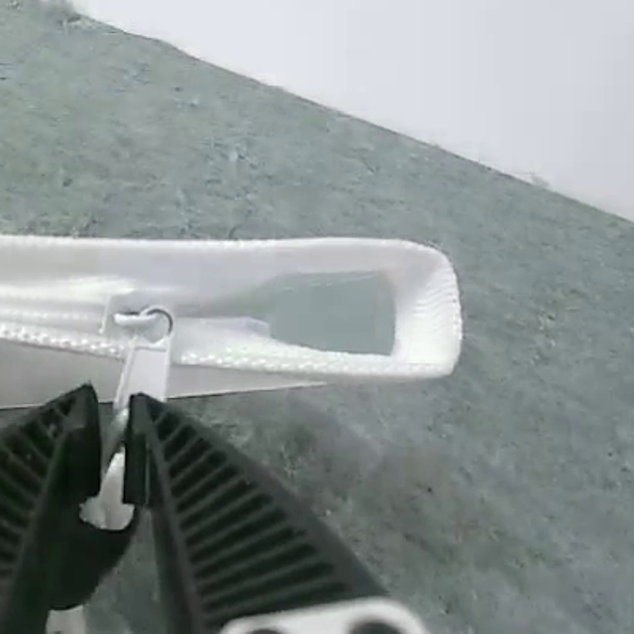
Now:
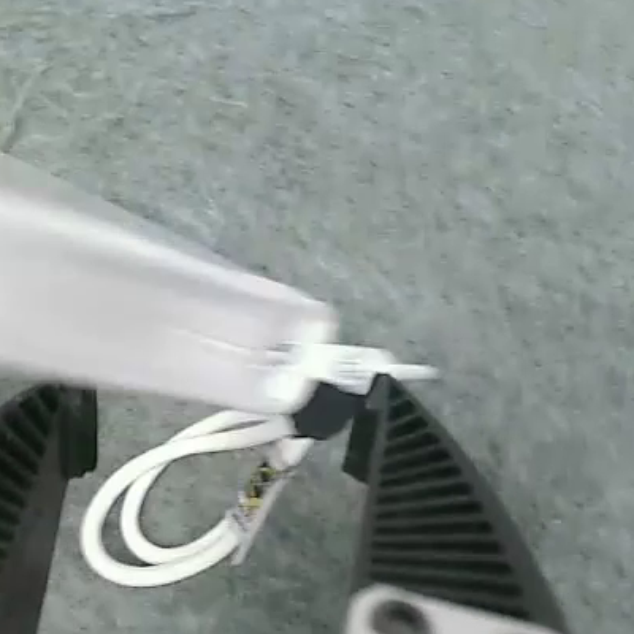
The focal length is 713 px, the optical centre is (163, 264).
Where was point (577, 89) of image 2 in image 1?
out of view
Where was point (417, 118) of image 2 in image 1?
[591, 360]
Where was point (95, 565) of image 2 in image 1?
out of view
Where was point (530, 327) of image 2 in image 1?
out of view
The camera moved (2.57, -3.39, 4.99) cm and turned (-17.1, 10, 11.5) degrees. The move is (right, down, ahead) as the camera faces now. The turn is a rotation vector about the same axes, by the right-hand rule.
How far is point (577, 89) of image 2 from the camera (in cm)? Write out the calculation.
In image 1: out of view, so can't triangulate
Depth ≈ 38.8 cm
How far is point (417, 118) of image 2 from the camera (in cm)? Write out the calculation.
In image 1: (591, 360)
Lens distortion: small
With the camera's turn undone = (591, 360) rotated by (17.1, -10, -11.5) degrees = (432, 77)
Disparity in y = 77 - 118 = -41 px
Pixels from centre = 77 - 264 = -187 px
Depth = (focal length × move down - pixels from centre × move ahead) / disparity = (713 × (-3.39) - (-187) × 4.99) / (-41) = (-2417.07 - (-933.13)) / (-41) = -1483.94 / (-41) = 36.2 cm
